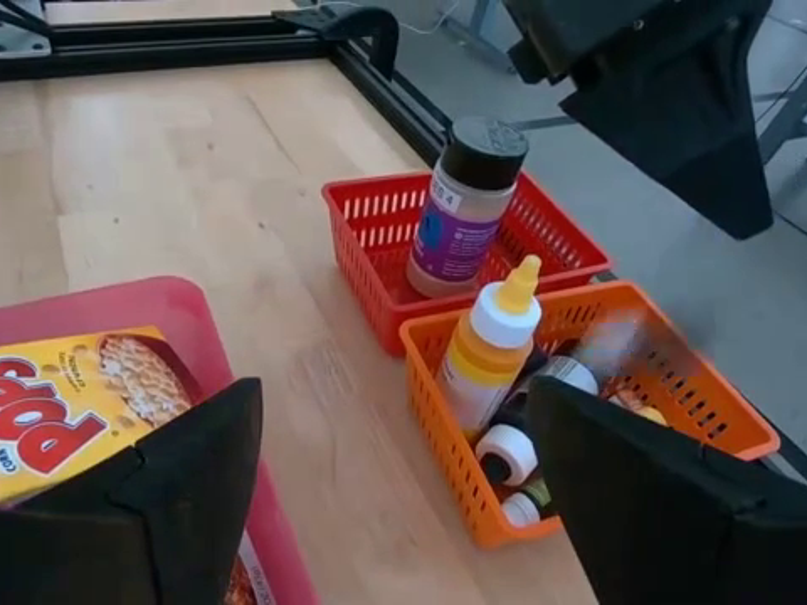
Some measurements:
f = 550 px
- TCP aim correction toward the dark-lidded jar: Right: 57 mm and up: 1 mm
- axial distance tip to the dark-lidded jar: 210 mm
